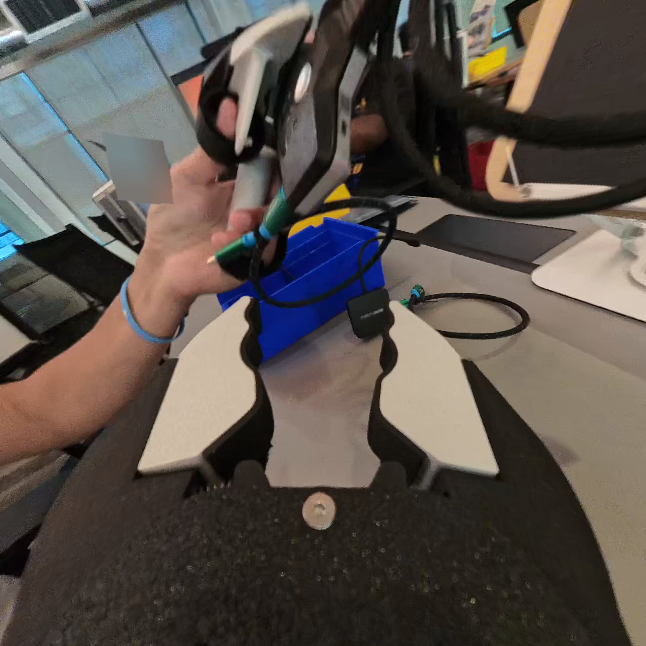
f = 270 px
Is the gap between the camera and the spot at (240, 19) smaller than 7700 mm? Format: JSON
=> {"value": true}
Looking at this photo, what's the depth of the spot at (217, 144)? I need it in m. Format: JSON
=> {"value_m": 0.171}
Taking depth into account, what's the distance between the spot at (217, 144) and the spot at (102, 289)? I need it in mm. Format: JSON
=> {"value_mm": 1173}
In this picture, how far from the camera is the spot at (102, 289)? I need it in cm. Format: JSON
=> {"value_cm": 104.5}
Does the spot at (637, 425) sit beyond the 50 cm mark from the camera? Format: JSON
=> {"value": false}
